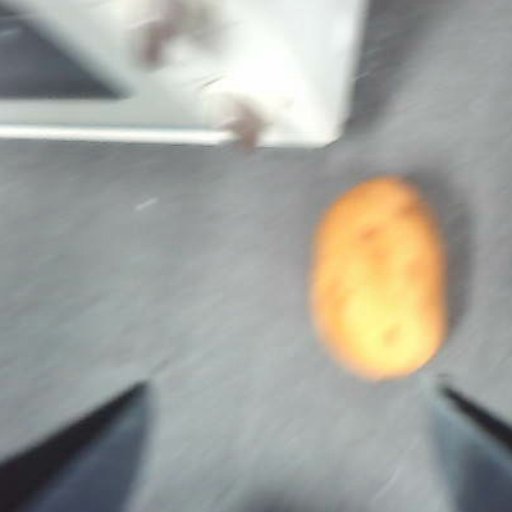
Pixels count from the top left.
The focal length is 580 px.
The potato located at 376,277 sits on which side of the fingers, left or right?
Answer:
The answer is right.
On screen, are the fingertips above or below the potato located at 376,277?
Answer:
In the 2D image, the fingertips are below the potato located at 376,277.
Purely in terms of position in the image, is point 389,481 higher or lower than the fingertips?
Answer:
Point 389,481 is lower in the image.
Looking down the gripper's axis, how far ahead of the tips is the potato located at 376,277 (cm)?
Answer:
Something like 12.8cm.
